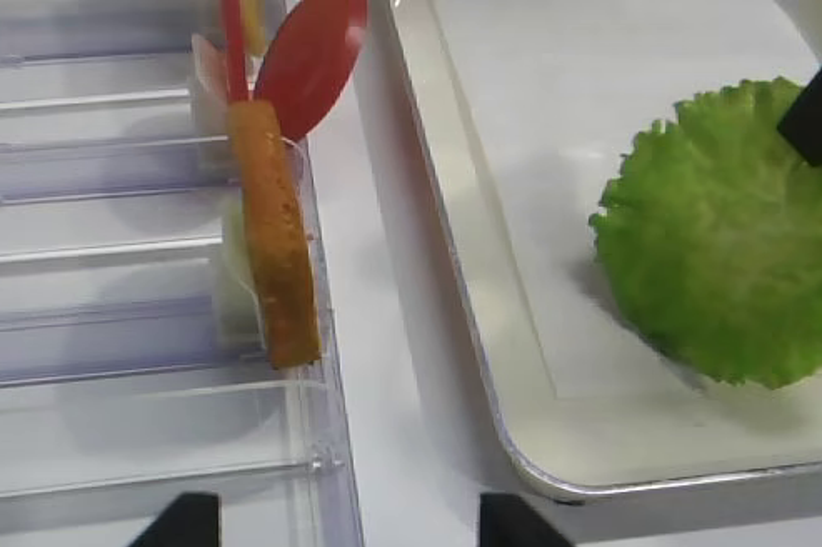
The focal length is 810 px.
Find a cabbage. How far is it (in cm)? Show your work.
Position in the image: (739, 249)
Edges: (734, 87), (734, 382)
Apparent size = 382 - 87 = 295 px
Real size ≈ 13.2 cm
Distance from the camera = focal length · real size / apparent size = 810 · 13.2 / 295 = 36.2 cm
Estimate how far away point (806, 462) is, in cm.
32.3
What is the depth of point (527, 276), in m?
0.391
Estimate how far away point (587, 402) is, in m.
0.348
